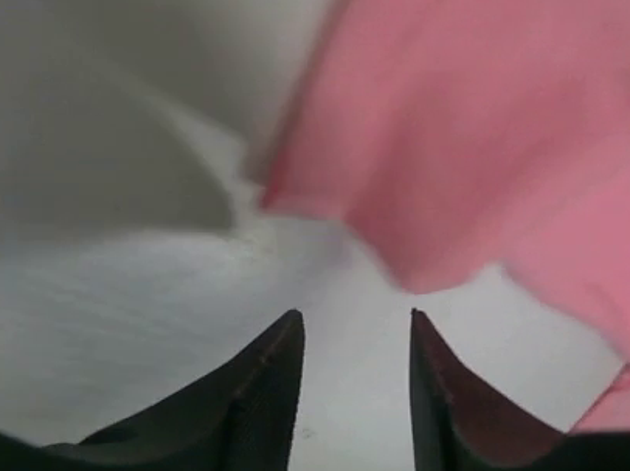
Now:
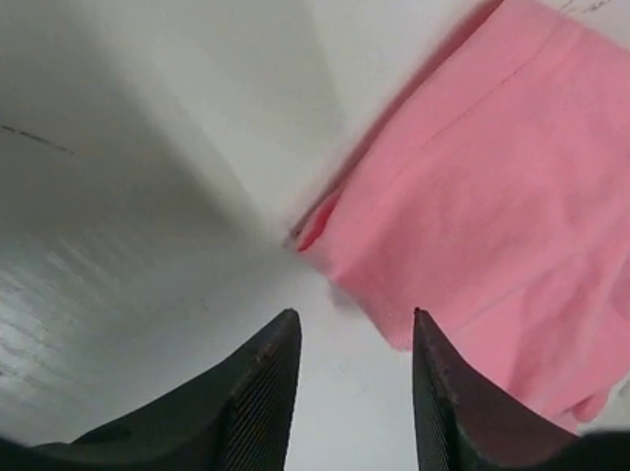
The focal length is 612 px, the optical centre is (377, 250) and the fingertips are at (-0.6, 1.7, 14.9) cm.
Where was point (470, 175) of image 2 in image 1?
[471, 74]
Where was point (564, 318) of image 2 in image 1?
out of view
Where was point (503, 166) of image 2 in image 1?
[516, 52]
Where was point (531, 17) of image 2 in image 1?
out of view
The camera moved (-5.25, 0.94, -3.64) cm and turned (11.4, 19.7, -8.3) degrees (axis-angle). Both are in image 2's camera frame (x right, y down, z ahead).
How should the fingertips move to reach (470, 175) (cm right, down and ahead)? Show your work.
In image 1: (471, 74)
Lens distortion: small
Without the rotation = (471, 74) rotated by (-11.4, -19.7, 8.3) degrees = (274, 200)
Parallax in x = 274 - 470 = -196 px
Pixels from centre = 274 - 377 = -103 px
Depth = (focal length · move right - pixels from centre · move ahead) / parallax = (612 · (-5.25) - (-103) · (-3.64)) / (-196) = (-3213 - 374.92) / (-196) = -3587.92 / (-196) = 18.3 cm
Right of the camera = (x - centre x) · depth / focal length = (470 - 377) · 18.3 / 612 = 2.8 cm
Down from the camera = (y - centre y) · depth / focal length = (175 - 250) · 18.3 / 612 = -2.2 cm
From the fingertips = (right, down, depth) - fingertips = (2.8, -2.2, 18.3) - (-0.6, 1.7, 14.9) = (3.4, -3.9, 3.4) cm
Between the fingers? no
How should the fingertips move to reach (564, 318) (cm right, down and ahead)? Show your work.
In image 1: out of view, so can't triangulate
Depth ≈ 29.5 cm
Right of the camera = (x - centre x) · depth / focal length = (564 - 377) · 29.5 / 612 = 9.0 cm
Down from the camera = (y - centre y) · depth / focal length = (318 - 250) · 29.5 / 612 = 3.3 cm
From the fingertips = (right, down, depth) - fingertips = (9.0, 3.3, 29.5) - (-0.6, 1.7, 14.9) = (9.6, 1.6, 14.6) cm
Between the fingers? no
